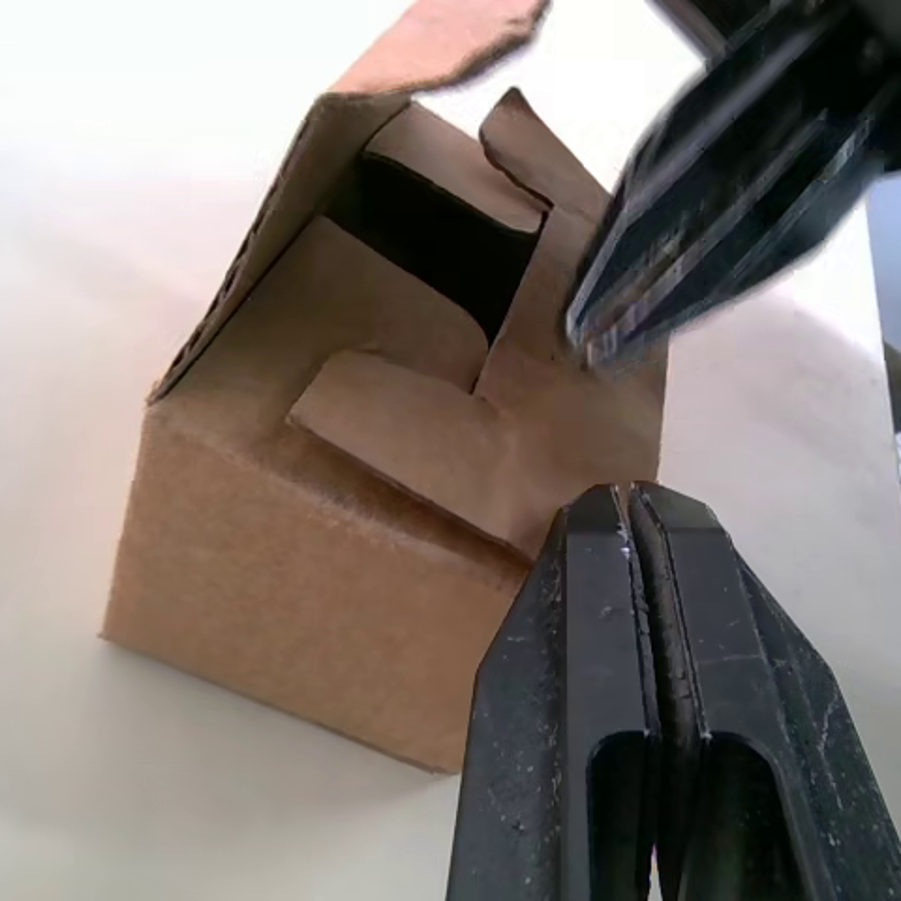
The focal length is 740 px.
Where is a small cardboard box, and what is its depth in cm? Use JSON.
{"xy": [372, 427], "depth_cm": 9.4}
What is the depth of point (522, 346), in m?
0.119
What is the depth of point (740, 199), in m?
0.109
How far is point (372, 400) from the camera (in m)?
0.096
